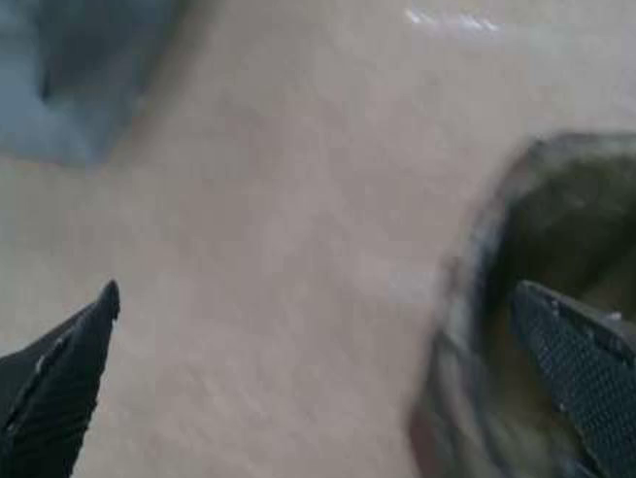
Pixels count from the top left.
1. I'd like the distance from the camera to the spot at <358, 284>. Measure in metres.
0.559 m
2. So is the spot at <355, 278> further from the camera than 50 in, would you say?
no
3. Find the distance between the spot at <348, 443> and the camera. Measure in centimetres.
46.2 cm
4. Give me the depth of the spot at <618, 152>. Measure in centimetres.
30.0 cm
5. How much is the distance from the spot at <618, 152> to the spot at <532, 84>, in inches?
19.4 in
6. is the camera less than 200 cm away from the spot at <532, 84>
yes
